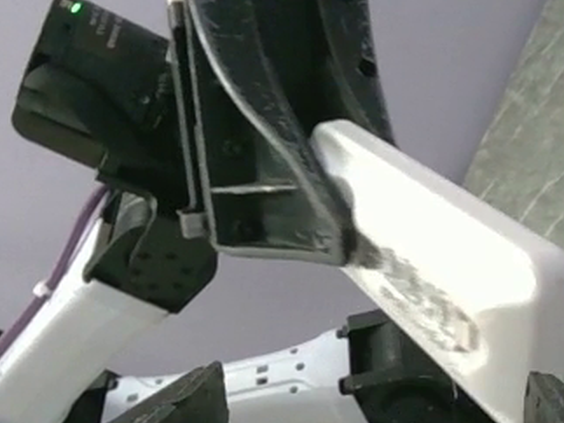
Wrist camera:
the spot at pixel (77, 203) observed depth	31.7 inches
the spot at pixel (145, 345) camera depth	32.8 inches
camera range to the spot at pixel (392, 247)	8.1 inches
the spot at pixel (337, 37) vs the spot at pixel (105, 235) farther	the spot at pixel (105, 235)
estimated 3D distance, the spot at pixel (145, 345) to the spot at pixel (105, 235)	16.3 inches
